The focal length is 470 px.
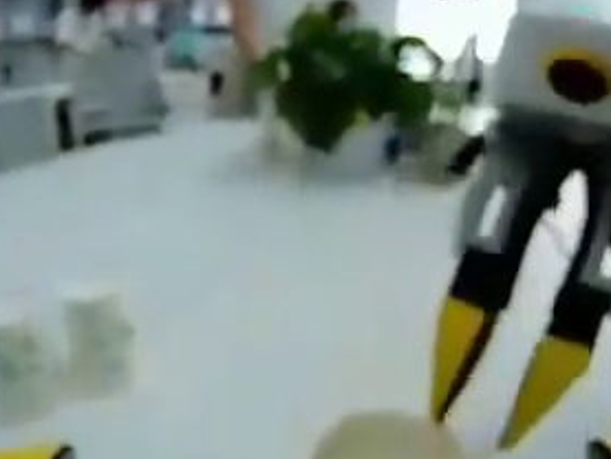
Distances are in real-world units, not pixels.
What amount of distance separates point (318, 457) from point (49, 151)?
1.15 metres

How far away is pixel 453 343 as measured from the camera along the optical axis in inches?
7.04

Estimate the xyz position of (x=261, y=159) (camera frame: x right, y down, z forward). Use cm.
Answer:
(-9.7, -15.3, 102.4)

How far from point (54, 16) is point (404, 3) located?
4.22 m

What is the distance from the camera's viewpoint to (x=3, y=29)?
377.5cm

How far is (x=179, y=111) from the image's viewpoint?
8.434 ft

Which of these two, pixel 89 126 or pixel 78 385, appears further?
pixel 89 126

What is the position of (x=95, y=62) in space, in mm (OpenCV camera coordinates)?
(-1238, -990, 2458)

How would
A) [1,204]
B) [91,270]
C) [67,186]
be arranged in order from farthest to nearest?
[67,186] > [1,204] > [91,270]

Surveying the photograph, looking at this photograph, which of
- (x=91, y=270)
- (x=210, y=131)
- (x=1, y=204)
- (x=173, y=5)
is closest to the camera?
(x=91, y=270)

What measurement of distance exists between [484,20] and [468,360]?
5700mm

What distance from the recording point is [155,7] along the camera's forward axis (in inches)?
191.97

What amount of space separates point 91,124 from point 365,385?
103.51 inches

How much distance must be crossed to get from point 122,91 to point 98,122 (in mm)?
267

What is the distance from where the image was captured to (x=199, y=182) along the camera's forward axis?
34.30 inches

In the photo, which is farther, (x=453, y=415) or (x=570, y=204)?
(x=570, y=204)

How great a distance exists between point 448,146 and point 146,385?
0.70 m

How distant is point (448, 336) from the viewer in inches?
7.12

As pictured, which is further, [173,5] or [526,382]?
[173,5]

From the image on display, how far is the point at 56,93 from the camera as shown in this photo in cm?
255.4

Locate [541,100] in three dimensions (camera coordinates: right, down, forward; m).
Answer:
(0.090, -0.050, 0.159)

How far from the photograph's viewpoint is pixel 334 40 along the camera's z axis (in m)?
0.81

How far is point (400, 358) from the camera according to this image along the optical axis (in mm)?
408
